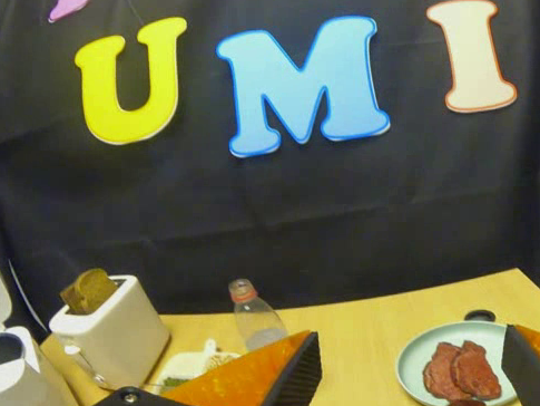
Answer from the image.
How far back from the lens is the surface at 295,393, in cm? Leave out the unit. 11.4
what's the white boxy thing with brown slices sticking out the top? a toaster with bread in it
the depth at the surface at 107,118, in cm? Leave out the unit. 80.2
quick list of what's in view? Colourful letters on a black cloth, a toaster with bread, a clear bottle, a plate of meat-like pieces, a white item at the left edge, a white board-like item and orange-and-black gripper fingers, with a wooden table underneath.
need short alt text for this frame A gripper's view of a wooden table set with kitchen items and food in front of a black backdrop with big colourful letters.
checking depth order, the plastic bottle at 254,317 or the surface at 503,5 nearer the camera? plastic bottle at 254,317
